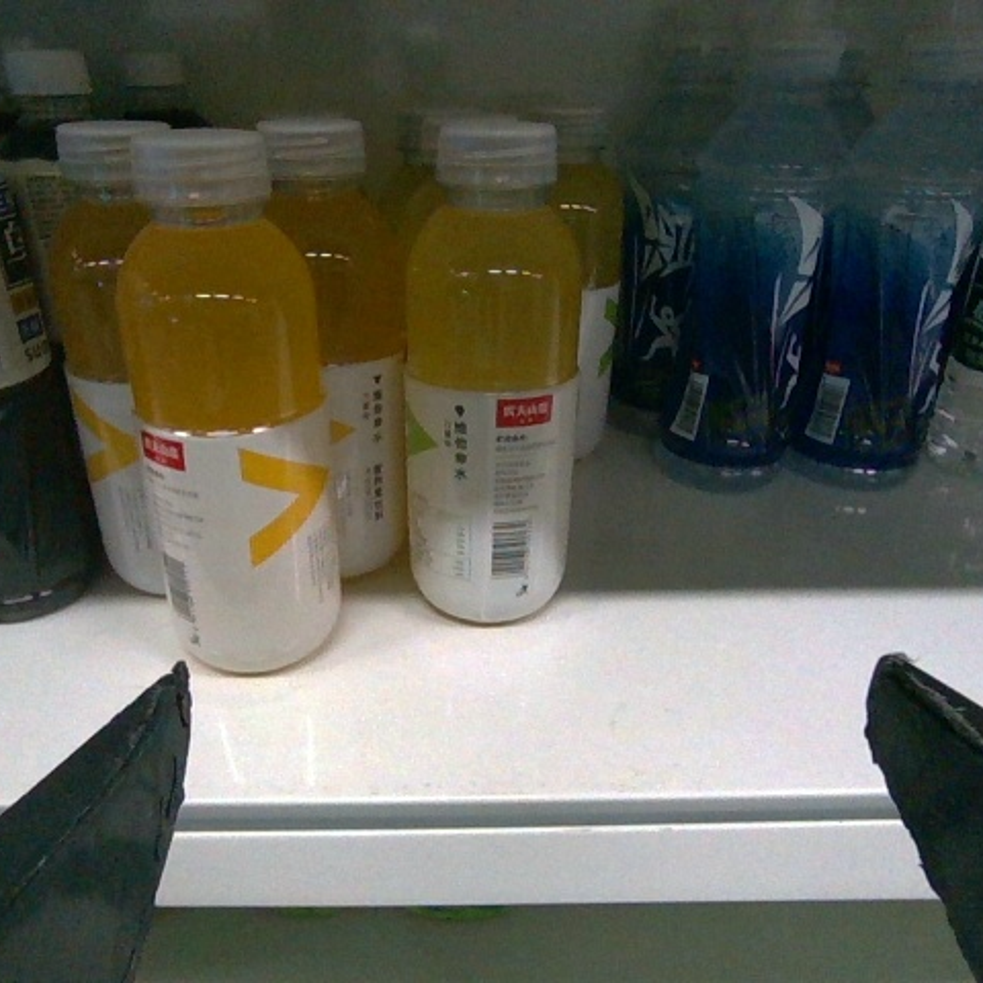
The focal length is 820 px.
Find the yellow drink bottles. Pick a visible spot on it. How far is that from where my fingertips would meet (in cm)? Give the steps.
Where the fingertips would meet: pixel (519, 690), depth ≈ 10.1 cm
Yellow drink bottles: pixel (222, 408), depth ≈ 25.6 cm
Ahead = object depth - fingertip depth = 25.6 - 10.1 = 15.5 cm
Right of the fingertips ≈ -8.0 cm
Down from the fingertips ≈ -5.4 cm
Distance = sqrt(ahead^2 + right^2 + down^2) = sqrt(15.5^2 + (-8.0)^2 + (-5.4)^2) = 18.3 cm
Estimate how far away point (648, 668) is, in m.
0.314
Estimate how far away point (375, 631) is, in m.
0.331
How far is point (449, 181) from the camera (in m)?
0.269
